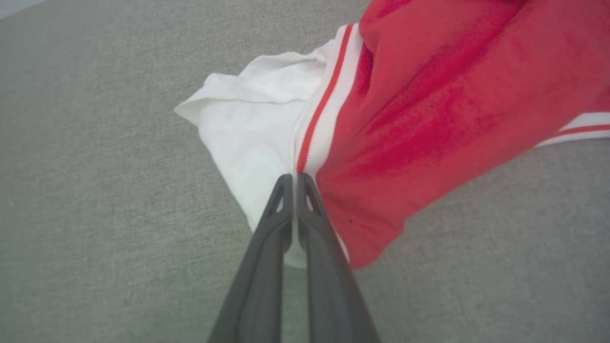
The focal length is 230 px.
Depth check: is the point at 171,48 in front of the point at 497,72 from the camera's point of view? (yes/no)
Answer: No.
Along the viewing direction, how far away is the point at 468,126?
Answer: 0.128 m.
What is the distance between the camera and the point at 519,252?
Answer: 0.116 m.
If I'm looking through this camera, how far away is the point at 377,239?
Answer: 0.119 m.
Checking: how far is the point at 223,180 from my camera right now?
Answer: 0.134 m.
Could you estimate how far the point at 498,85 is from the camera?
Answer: 0.133 m.
